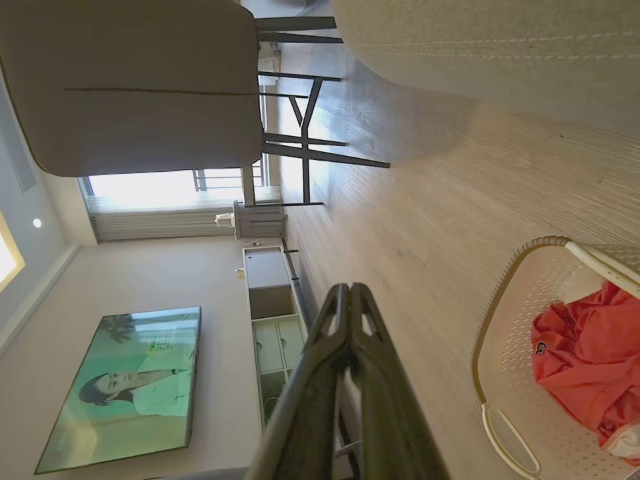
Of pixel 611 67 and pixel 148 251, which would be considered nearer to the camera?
pixel 611 67

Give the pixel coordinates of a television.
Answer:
[122,386]

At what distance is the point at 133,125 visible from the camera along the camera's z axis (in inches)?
32.07

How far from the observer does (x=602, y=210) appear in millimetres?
409

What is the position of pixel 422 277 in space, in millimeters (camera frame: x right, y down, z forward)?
(296, 109, 929)

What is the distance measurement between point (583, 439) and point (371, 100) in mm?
1114

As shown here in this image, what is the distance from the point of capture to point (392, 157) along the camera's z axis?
41.56 inches

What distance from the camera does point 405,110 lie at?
93.5 cm

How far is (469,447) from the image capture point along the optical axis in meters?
0.768

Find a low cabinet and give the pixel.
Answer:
(271,313)

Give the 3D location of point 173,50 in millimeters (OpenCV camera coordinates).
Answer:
(-342, -443, 781)

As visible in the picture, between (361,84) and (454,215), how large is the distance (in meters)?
0.762

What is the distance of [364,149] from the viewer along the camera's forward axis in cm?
129.8

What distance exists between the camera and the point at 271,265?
2.823 metres

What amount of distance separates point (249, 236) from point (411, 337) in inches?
120.98

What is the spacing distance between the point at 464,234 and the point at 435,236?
0.410ft

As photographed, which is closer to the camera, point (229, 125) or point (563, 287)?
point (563, 287)

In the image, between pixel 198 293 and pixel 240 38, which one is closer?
pixel 240 38

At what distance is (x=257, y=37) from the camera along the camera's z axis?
853 millimetres
